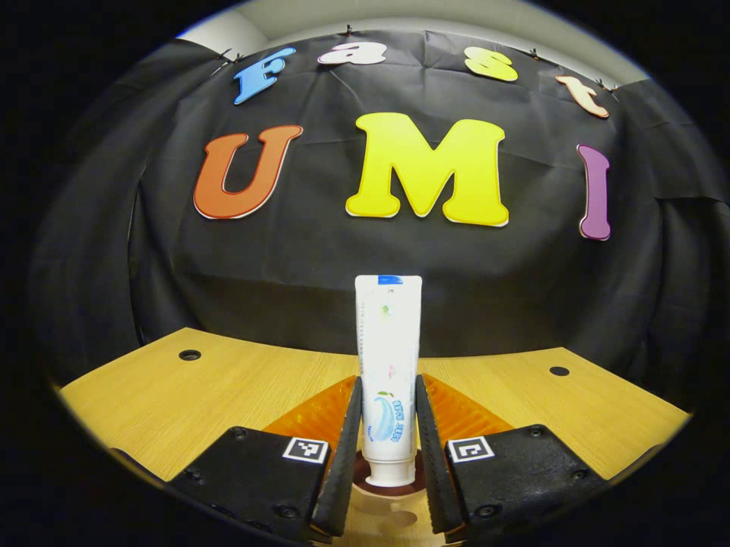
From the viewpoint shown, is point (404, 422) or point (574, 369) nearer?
point (404, 422)

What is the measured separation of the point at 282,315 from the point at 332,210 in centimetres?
26.3

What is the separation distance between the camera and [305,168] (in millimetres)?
467

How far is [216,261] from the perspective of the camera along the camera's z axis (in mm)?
476

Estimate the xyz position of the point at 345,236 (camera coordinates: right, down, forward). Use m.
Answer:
(-0.038, -0.080, 0.462)

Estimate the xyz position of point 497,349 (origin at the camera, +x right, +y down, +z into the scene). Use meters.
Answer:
(0.292, 0.193, 0.457)

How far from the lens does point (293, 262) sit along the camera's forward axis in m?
0.469

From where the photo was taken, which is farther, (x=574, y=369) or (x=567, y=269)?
(x=567, y=269)

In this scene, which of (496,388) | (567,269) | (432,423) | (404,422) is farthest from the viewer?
(567,269)

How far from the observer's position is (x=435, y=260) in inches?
17.46

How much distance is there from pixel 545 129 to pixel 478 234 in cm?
42.9

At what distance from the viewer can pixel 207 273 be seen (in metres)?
0.479

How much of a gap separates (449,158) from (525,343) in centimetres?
49.9

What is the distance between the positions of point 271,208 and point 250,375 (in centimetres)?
37.2

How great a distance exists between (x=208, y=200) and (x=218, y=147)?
179 mm

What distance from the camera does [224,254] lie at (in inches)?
18.71

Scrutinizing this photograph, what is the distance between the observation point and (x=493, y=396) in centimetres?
30.7

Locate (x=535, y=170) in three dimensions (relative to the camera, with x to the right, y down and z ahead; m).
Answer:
(0.378, -0.274, 0.404)

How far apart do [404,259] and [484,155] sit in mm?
315

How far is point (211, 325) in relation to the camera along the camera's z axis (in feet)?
1.628

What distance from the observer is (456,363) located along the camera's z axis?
43.3cm

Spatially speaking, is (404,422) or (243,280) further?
(243,280)

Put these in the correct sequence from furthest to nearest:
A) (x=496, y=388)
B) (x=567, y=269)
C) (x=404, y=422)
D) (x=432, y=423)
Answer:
(x=567, y=269)
(x=496, y=388)
(x=404, y=422)
(x=432, y=423)
